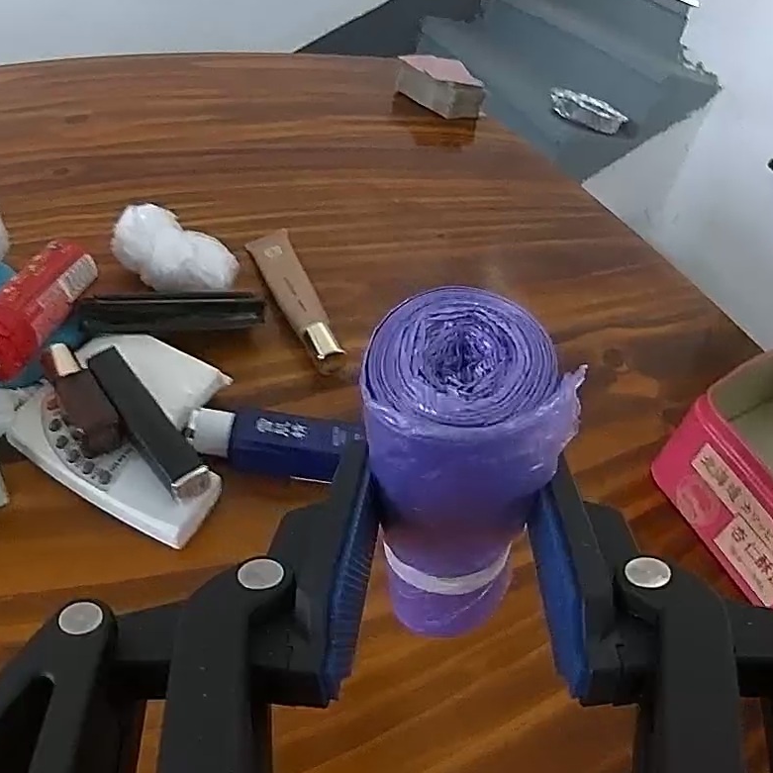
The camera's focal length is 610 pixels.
Is the tan tube seen at (x=271, y=250) at a smaller or larger distance from the camera than the purple tube seen at (x=469, y=407)? Say closer or farther. Answer: farther
From the purple tube seen at (x=469, y=407), which vertical direction in the image leads to the tan tube seen at (x=271, y=250)? Say up or down. Answer: up
Would you say the purple tube seen at (x=469, y=407) is narrower than 70 millimetres? Yes or no? Answer: Yes.
Which way must the purple tube seen at (x=469, y=407) move to reach the tan tube seen at (x=271, y=250), left or right? Answer: left
